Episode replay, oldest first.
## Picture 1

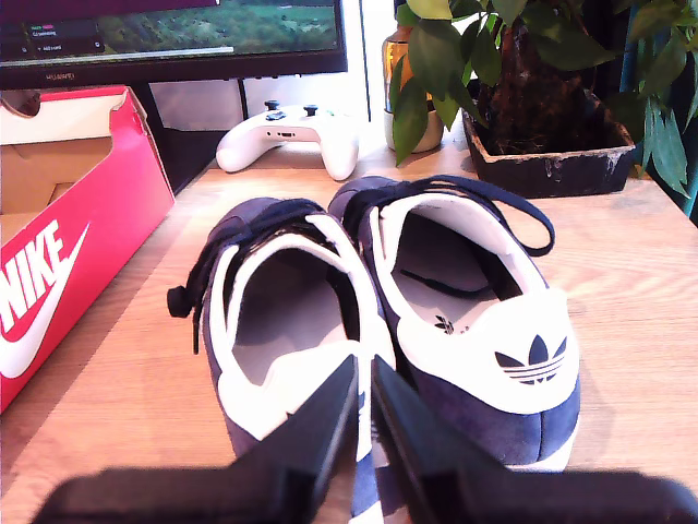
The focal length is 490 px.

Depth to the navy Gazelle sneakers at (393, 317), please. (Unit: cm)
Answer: 22.6 cm
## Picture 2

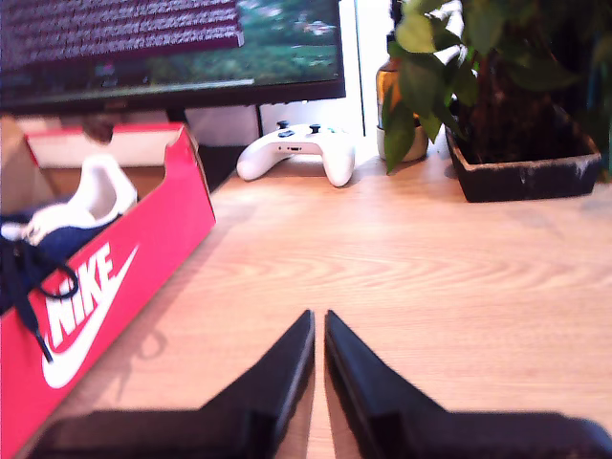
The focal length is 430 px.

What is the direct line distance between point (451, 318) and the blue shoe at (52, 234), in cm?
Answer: 29.2 cm
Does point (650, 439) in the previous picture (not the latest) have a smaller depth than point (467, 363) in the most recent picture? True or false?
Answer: True
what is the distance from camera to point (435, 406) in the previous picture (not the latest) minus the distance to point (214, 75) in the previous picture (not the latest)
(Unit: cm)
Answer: -23.5 cm
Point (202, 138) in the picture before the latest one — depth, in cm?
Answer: 60.7 cm
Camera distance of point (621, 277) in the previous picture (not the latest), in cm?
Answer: 33.6 cm
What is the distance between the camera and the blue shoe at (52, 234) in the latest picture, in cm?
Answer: 31.3 cm
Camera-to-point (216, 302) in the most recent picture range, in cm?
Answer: 36.3 cm
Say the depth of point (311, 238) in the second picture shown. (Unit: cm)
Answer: 42.4 cm
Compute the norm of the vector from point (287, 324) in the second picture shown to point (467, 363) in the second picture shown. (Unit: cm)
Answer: 12.9 cm
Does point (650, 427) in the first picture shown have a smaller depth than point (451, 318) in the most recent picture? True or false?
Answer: True
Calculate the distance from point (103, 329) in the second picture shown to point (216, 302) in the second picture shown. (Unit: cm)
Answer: 8.6 cm
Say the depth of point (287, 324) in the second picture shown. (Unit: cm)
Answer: 32.9 cm
